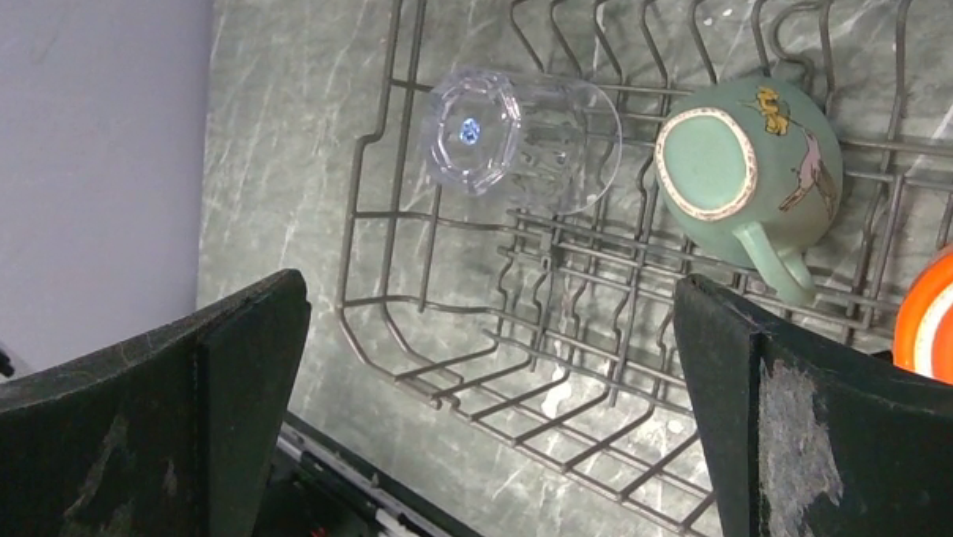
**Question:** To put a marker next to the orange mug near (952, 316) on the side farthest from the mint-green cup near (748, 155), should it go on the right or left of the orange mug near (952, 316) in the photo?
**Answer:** right

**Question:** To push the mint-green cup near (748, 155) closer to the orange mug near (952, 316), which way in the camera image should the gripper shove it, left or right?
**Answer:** right

